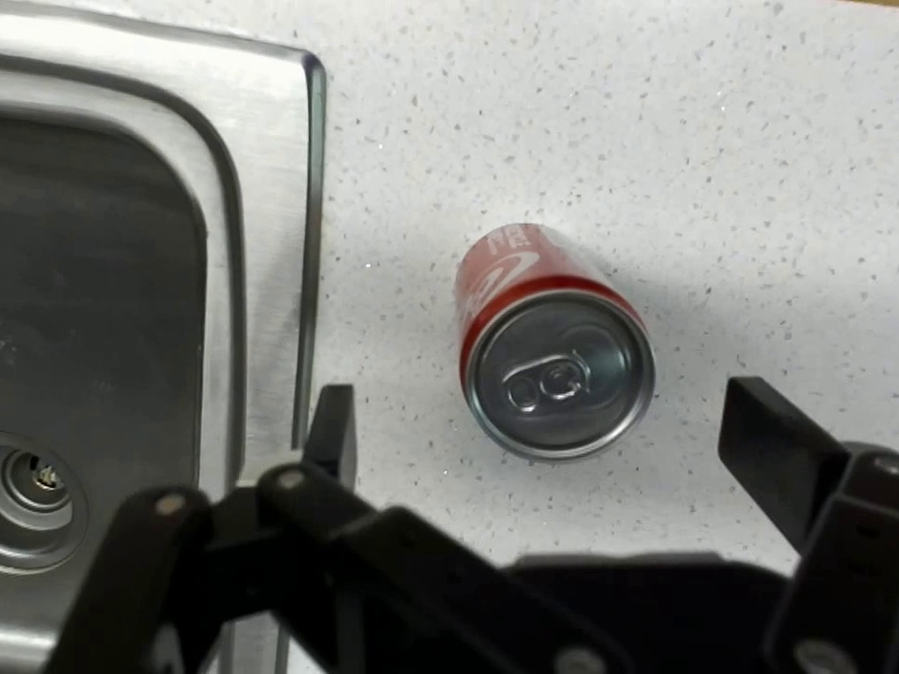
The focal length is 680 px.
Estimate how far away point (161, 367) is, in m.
0.452
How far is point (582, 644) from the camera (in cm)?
7.2
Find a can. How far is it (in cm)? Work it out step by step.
Position in the image: (555, 358)
Edges: (472, 411), (609, 283)
Size in pixels = √((609 − 472)² + (411 − 283)²) = 187 px
Physical size ≈ 5.3 cm
Distance = focal length × physical size / size in pixels = 680 × 5.3 / 187 = 19.3 cm
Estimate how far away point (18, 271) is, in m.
0.435
